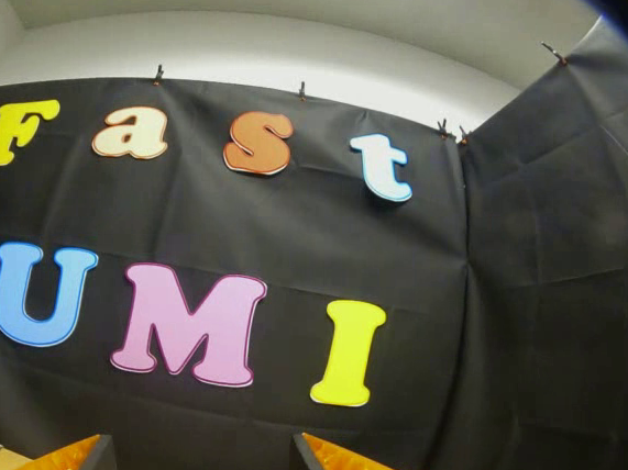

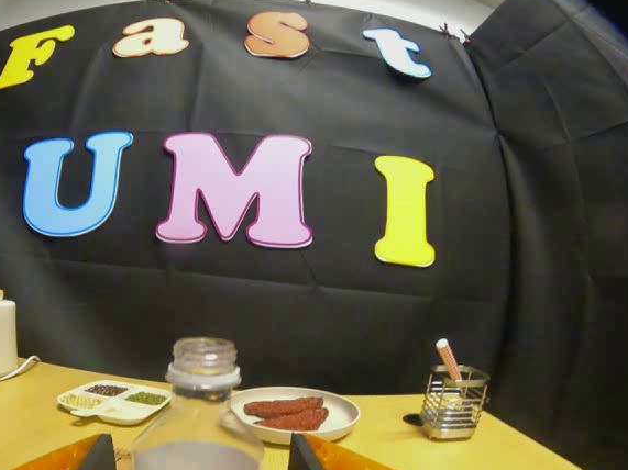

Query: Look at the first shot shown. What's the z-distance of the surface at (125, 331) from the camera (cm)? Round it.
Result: 72 centimeters
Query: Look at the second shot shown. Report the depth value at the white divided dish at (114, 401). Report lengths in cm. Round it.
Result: 37 centimeters
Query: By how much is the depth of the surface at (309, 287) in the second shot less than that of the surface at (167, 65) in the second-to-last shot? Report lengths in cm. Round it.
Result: 50 centimeters
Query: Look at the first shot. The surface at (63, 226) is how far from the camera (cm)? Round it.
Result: 80 centimeters
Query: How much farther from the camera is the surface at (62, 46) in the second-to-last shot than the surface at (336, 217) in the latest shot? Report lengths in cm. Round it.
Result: 43 centimeters
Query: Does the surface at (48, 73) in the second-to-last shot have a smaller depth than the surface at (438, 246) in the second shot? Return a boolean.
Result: false
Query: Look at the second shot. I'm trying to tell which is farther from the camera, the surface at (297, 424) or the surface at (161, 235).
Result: the surface at (161, 235)
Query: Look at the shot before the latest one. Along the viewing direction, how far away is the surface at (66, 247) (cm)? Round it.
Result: 77 centimeters
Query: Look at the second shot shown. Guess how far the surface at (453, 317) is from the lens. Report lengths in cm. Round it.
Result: 79 centimeters
